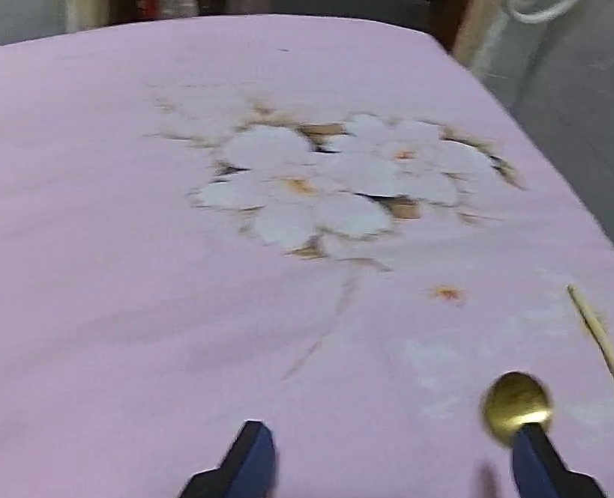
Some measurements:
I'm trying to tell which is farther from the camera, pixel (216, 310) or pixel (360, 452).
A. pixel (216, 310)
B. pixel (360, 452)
A
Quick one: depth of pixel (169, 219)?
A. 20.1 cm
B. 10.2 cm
A
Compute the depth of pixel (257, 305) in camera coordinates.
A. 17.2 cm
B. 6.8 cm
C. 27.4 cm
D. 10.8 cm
A
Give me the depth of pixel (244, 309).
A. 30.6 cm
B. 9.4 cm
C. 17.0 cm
C
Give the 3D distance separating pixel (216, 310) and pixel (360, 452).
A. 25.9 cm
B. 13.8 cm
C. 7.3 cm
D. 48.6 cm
C
